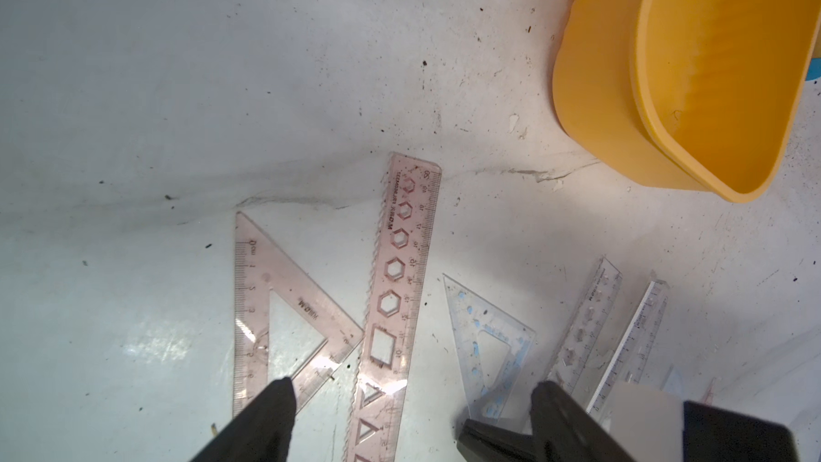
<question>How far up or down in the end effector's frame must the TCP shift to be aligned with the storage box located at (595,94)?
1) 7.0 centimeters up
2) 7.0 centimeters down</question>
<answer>1</answer>
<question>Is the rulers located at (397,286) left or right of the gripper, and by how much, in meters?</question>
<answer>0.011 meters to the left.</answer>
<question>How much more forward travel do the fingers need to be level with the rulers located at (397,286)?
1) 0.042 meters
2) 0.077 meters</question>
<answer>2</answer>
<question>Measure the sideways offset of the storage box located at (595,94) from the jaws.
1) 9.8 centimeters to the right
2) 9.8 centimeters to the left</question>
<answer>1</answer>
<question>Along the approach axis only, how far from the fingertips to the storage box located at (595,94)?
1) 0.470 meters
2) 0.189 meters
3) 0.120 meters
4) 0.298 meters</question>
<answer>3</answer>
